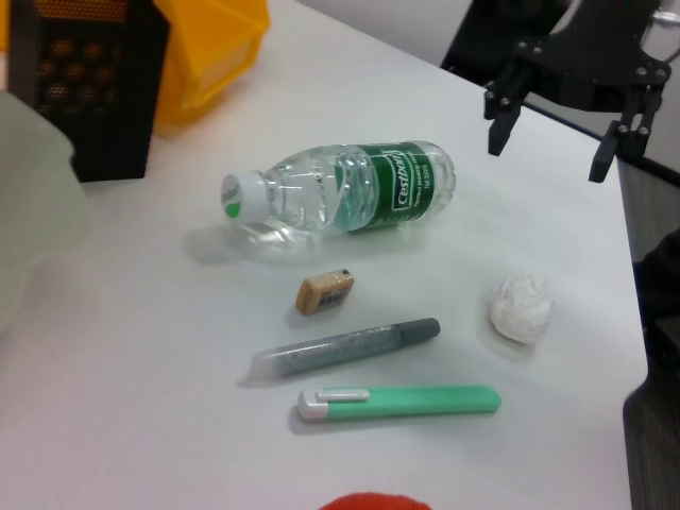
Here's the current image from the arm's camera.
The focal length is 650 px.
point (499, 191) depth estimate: 592 mm
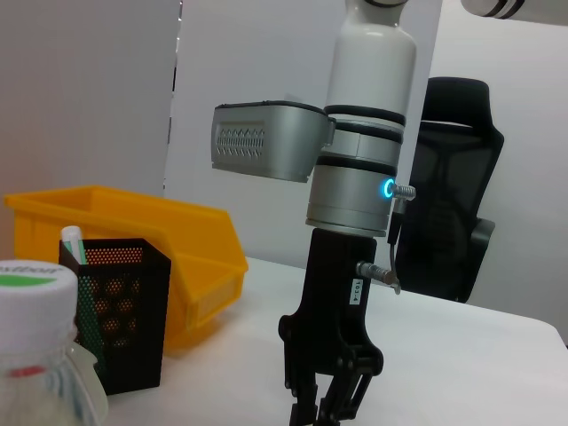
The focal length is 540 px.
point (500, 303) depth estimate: 2568 mm
